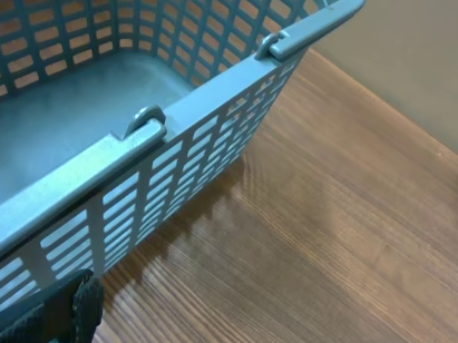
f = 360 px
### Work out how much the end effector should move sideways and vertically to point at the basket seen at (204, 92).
The lateral and vertical move bringing the gripper in line with the basket seen at (204, 92) is 4.1cm to the left and 2.0cm up.

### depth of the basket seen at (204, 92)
The basket seen at (204, 92) appears at a camera distance of 19.1cm.

